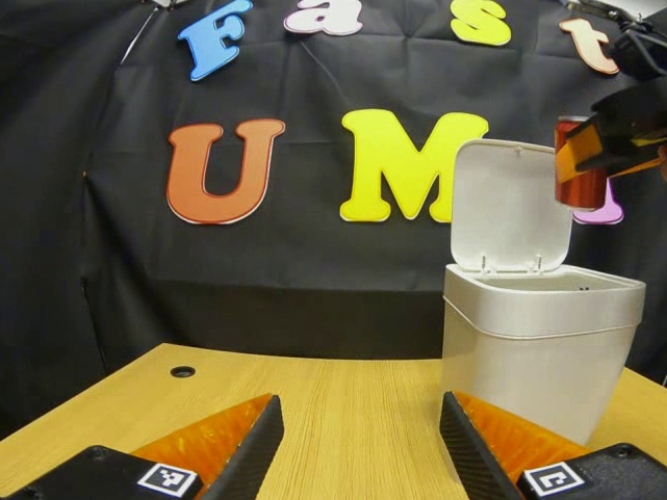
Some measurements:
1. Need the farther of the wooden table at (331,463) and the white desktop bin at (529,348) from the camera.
The wooden table.
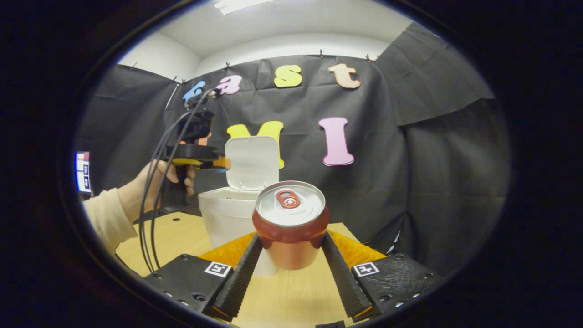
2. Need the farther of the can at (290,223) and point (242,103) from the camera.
Point (242,103).
